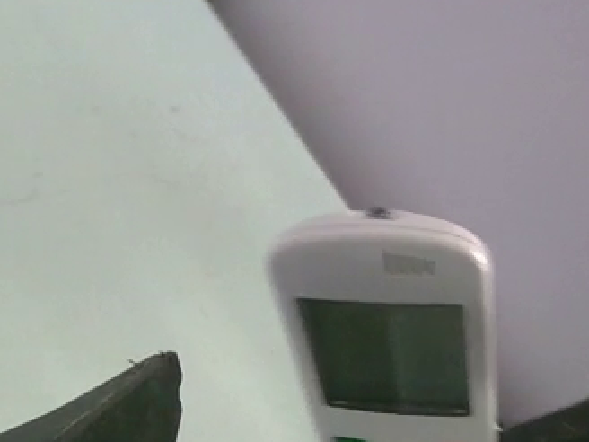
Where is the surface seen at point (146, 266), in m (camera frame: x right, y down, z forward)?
(-0.114, 0.037, 0.570)

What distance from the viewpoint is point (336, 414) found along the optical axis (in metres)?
0.161

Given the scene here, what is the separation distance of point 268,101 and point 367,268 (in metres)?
0.719

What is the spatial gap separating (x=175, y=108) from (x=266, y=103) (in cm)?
14.9

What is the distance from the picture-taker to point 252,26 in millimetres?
932

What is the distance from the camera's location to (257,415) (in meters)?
0.550

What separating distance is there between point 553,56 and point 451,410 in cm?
65.7

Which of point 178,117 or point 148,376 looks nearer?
point 148,376

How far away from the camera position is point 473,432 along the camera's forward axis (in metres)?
0.159

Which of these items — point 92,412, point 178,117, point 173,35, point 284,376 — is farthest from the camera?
point 173,35

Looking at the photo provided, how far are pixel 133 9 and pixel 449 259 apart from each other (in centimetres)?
69.6

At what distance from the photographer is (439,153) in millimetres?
819

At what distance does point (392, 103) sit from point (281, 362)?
0.377 m

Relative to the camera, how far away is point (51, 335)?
0.482m

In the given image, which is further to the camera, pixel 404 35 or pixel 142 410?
pixel 404 35

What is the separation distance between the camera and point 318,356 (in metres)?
0.151

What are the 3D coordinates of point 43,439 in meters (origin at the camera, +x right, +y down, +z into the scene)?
(-0.035, 0.031, 0.102)

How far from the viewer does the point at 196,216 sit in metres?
0.642

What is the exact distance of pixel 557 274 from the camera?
76.5 centimetres

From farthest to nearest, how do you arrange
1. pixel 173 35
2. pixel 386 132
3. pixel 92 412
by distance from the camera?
pixel 386 132
pixel 173 35
pixel 92 412

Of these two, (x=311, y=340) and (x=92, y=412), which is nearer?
(x=92, y=412)

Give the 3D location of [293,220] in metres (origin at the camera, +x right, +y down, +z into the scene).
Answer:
(0.001, 0.000, 0.733)

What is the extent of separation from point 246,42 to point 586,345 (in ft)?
1.868
